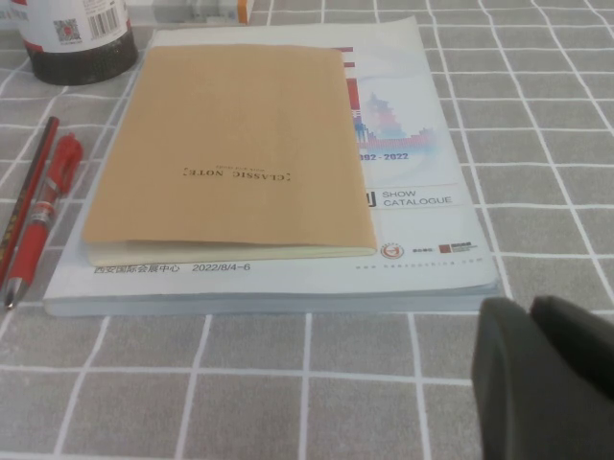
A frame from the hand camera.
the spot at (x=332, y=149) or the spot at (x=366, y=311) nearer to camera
spot at (x=366, y=311)

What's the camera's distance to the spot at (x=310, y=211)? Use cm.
29.5

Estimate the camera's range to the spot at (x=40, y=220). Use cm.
31.4

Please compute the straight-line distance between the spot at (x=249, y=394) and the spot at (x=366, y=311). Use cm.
6.7

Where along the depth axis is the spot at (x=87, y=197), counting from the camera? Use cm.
32.0

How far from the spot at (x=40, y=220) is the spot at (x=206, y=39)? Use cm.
20.3

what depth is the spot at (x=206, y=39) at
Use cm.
44.3

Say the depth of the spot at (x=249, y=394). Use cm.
24.3

